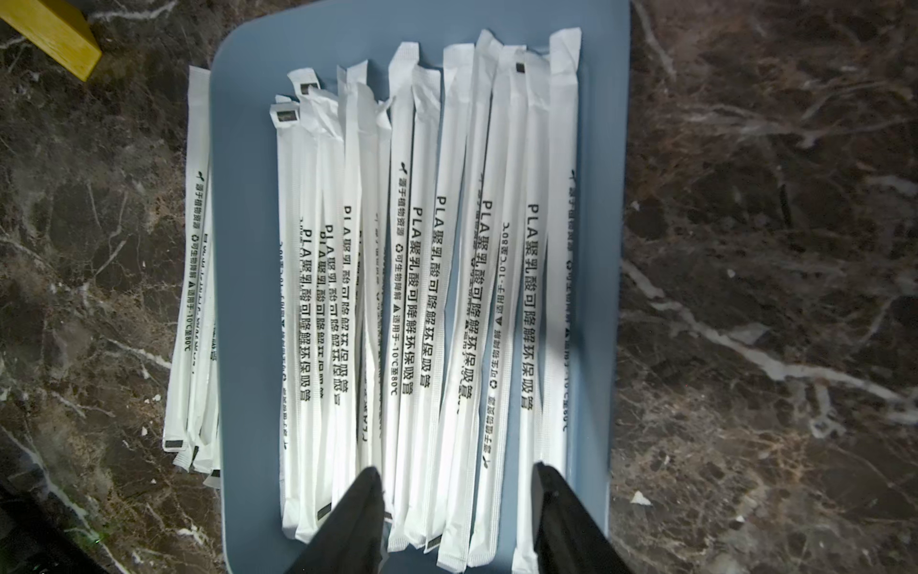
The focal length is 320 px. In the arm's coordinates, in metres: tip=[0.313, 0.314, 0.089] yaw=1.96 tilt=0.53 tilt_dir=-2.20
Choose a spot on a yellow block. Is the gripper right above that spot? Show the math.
Yellow block: pixel (74, 54)
Spot straight below the gripper: (495, 404)
Offset right in the image ≈ -0.314 m
Offset up in the image ≈ 0.213 m
Image right, in the arm's axes = (cos(yaw), sin(yaw)) = (cos(1.96), sin(1.96)) = (-0.379, 0.925)
Image up, in the arm's axes = (-sin(yaw), cos(yaw)) = (-0.925, -0.379)
Move = offset right · image right + offset up · image up = -0.314 · (-0.379, 0.925) + 0.213 · (-0.925, -0.379) = (-0.078, -0.371) m
New position = tip + move = (0.313, 0.314) + (-0.078, -0.371) = (0.235, -0.057) m
Distance to move = √((-0.078)² + (-0.371)²) = 0.379 m
Lined up (within 0.02 m)? 0.379 ≥ 0.02, so no
